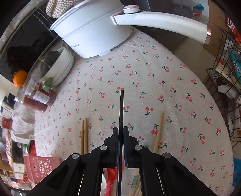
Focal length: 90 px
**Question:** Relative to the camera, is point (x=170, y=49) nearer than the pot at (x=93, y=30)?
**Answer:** No

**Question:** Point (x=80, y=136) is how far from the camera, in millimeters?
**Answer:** Looks like 179mm.

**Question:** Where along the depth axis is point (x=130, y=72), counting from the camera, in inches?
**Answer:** Estimated at 7.8in.

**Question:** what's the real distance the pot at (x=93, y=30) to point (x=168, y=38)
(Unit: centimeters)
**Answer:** Approximately 44.6cm.

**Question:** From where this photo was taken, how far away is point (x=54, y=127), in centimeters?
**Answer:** Point (x=54, y=127) sits about 22.8cm away.

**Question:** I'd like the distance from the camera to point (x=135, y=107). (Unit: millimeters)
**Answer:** Depth: 167mm.

